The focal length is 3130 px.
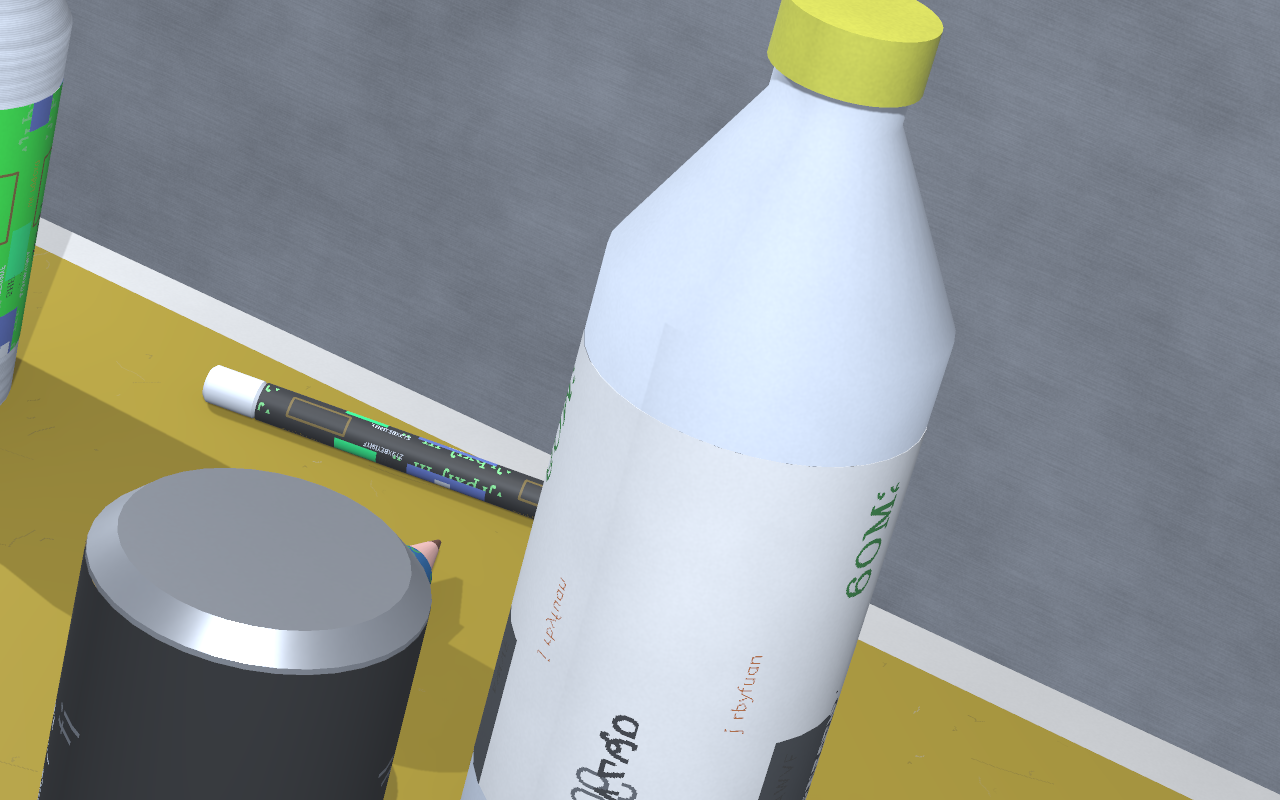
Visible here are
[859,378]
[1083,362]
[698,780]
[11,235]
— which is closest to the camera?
[859,378]

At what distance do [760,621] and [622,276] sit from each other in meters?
0.071

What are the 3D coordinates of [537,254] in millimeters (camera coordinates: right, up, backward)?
(-39, 55, -1185)

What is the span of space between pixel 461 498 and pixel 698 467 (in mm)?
198

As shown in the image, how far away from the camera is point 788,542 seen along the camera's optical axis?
0.588m

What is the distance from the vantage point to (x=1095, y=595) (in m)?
1.129

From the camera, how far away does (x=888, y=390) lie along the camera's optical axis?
0.579 m

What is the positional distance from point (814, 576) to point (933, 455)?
549mm

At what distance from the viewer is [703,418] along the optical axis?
57.7 centimetres

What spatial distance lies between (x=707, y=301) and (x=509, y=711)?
105mm

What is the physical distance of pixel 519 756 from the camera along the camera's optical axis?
626 mm

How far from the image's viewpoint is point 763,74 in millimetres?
1119

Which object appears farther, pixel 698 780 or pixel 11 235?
pixel 11 235

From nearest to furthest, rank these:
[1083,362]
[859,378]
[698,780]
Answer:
1. [859,378]
2. [698,780]
3. [1083,362]

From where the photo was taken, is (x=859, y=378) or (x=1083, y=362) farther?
(x=1083, y=362)

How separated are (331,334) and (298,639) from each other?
2.588 feet

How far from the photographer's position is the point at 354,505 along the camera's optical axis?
1.612ft

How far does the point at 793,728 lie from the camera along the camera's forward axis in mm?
617

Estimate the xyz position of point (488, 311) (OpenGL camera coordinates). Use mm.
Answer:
(-58, 34, -1203)

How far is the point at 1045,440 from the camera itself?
1118mm

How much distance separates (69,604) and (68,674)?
219 mm

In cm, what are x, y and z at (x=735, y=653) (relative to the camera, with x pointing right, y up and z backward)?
(1.8, -4.8, -59.9)
